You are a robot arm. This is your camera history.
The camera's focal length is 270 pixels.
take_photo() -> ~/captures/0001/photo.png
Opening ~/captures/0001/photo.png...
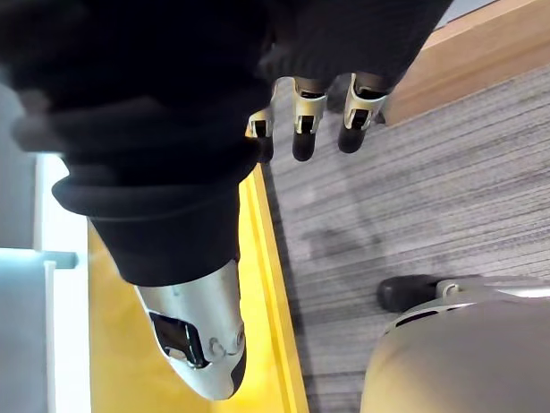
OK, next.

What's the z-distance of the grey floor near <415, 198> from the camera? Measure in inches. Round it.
23
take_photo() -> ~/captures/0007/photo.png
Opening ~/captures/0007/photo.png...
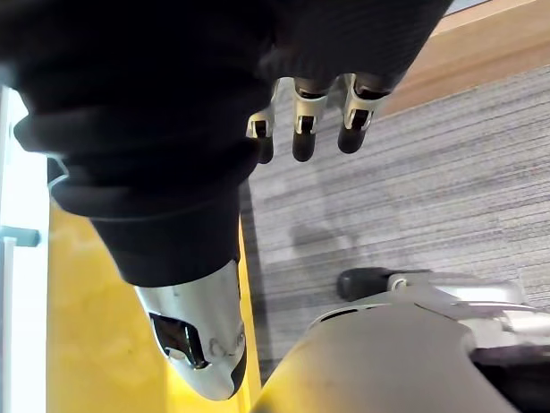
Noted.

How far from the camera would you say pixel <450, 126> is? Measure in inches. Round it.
23
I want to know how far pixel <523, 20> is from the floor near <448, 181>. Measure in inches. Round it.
11
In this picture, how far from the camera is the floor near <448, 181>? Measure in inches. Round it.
22
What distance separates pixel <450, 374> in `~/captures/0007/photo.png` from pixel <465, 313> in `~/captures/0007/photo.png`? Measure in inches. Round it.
3
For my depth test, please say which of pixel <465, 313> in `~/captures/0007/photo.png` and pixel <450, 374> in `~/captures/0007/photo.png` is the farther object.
pixel <465, 313> in `~/captures/0007/photo.png`
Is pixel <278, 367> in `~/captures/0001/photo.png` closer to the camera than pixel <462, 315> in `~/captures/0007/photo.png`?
No
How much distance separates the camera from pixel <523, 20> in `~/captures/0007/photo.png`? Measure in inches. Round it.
17
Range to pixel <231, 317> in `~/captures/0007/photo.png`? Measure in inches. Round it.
3
